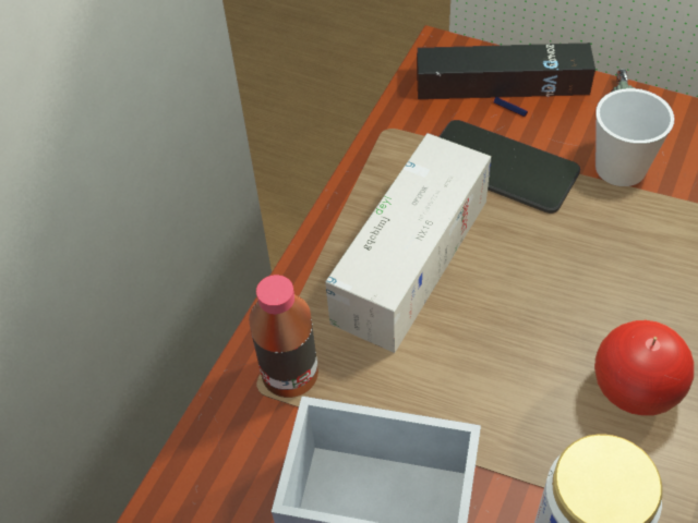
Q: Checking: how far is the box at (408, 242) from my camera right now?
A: 900 mm.
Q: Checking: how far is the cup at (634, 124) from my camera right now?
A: 1022 mm.
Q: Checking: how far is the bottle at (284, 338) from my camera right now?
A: 813 mm.
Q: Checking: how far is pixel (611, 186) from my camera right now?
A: 1022 mm.
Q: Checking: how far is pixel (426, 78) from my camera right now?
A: 1086 mm.
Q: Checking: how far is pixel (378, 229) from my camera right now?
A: 910 mm.
